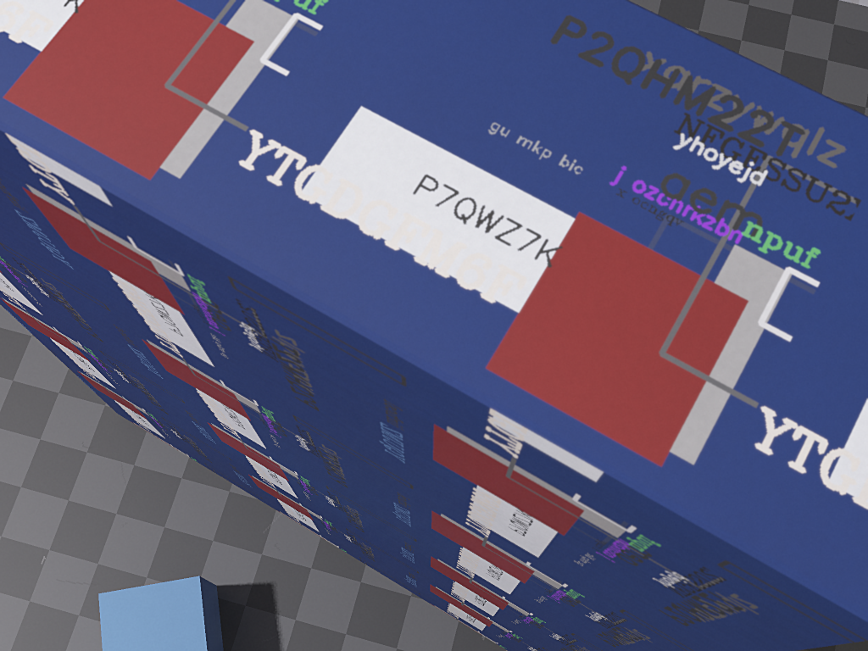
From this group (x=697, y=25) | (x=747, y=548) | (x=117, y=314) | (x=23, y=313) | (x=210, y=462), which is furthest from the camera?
(x=697, y=25)

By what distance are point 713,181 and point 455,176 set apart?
0.029 metres

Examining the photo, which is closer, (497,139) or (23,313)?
(497,139)

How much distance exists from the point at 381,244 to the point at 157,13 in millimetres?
41

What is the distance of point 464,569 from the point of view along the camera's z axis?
24.5 centimetres

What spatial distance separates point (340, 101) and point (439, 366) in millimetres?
34

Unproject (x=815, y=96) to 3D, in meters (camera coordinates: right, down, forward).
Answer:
(0.045, -0.027, 0.127)

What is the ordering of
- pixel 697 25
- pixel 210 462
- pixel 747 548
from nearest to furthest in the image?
pixel 747 548 → pixel 210 462 → pixel 697 25

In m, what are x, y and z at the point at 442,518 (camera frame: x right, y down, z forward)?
(0.001, 0.036, 0.198)

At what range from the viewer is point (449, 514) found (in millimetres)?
190

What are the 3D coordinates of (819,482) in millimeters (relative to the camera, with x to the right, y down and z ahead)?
(40, 16, 111)

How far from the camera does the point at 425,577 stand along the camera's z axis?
0.309 meters

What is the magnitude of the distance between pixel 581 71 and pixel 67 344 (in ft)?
0.661

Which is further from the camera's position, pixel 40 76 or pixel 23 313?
pixel 23 313

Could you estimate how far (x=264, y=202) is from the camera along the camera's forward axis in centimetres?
12.2

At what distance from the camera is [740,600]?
0.129 meters

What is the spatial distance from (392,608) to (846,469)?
0.949ft

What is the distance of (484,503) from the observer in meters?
0.164

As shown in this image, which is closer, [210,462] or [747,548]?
[747,548]

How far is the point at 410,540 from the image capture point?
25.3cm

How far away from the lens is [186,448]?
0.372 m

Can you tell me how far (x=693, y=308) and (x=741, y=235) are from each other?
0.035 ft

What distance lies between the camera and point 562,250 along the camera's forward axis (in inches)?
4.72
